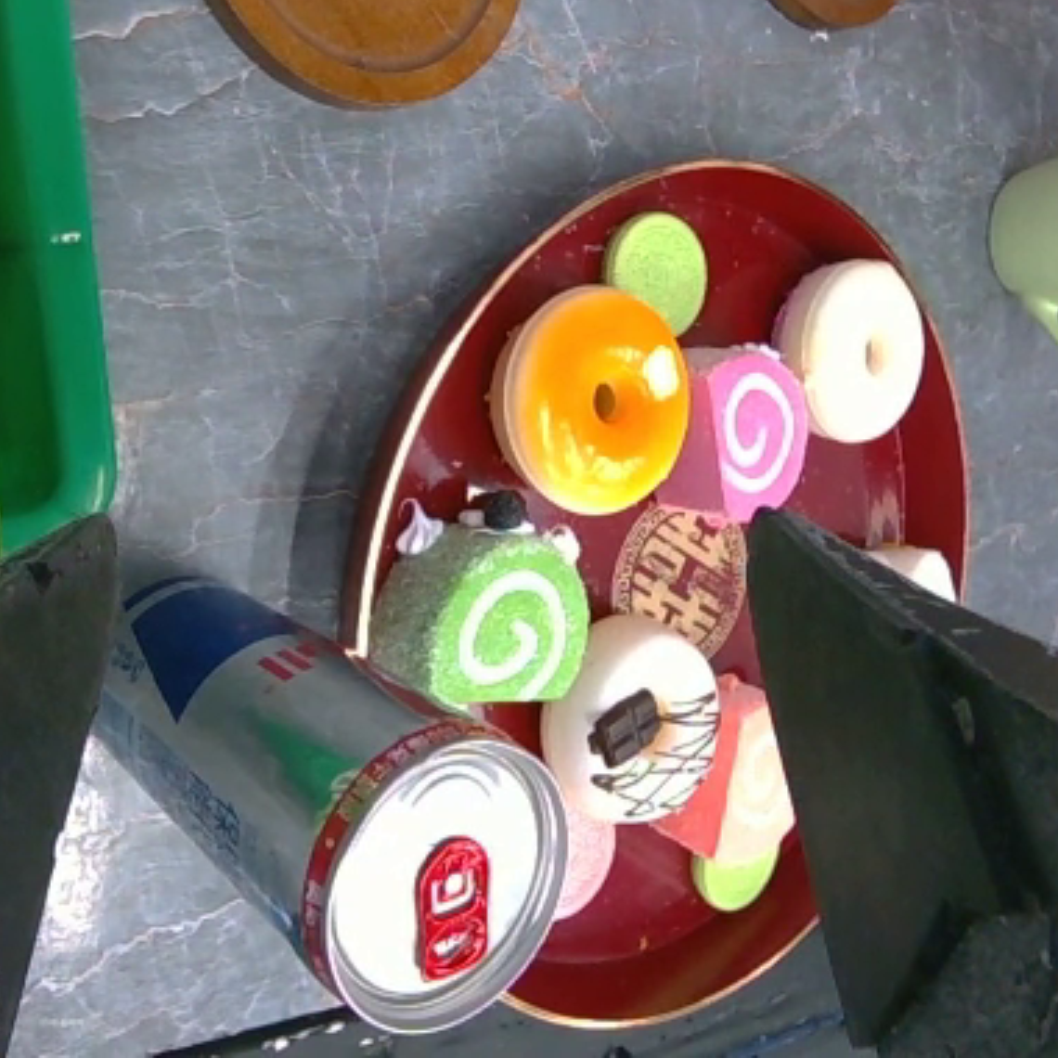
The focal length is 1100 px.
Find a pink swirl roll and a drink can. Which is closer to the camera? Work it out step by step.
Pink swirl roll: pixel (744, 446), depth ≈ 36.4 cm
Drink can: pixel (391, 833), depth ≈ 18.0 cm
Comparison: 18.0 < 36.4
Closer: drink can
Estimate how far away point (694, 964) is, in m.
0.404
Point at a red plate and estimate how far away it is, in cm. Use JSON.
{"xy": [644, 953], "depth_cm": 40.5}
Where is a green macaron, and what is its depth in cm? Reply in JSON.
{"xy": [658, 265], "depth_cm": 37.0}
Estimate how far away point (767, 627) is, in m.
0.138
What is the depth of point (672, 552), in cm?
39.7
